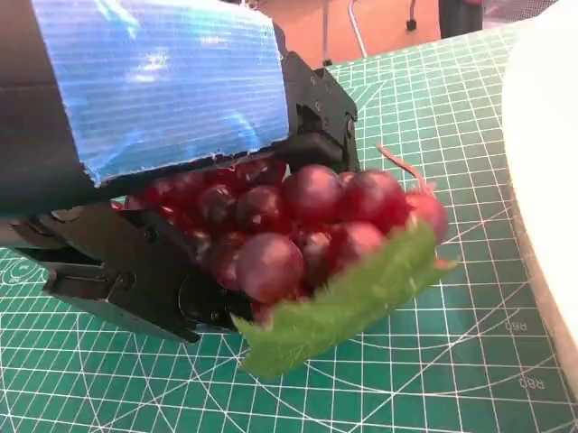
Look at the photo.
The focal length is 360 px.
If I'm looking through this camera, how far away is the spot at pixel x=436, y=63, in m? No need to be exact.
About 0.24 metres from the camera.

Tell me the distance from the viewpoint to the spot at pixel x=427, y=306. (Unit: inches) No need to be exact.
It's about 5 inches away.

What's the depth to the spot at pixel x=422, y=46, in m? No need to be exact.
It's 0.26 metres away.

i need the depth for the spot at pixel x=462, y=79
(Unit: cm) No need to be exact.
22 centimetres or so.

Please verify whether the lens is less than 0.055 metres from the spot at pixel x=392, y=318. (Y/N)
N

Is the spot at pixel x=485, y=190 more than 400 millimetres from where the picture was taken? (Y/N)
N

